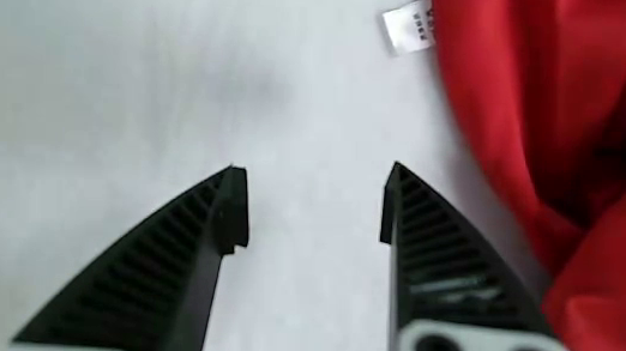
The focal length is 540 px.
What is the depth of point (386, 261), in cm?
17.4
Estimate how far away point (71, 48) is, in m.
0.18
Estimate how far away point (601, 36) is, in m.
0.17
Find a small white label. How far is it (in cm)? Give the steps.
Position in the image: (408, 28)
Edge pixels: (384, 37), (433, 20)
Span in pixels = √((433 − 384)² + (37 − 20)²) = 52 px
Real span ≈ 1.7 cm
Distance = focal length × real span ÷ span in pixels = 540 × 1.7 ÷ 52 = 17.7 cm
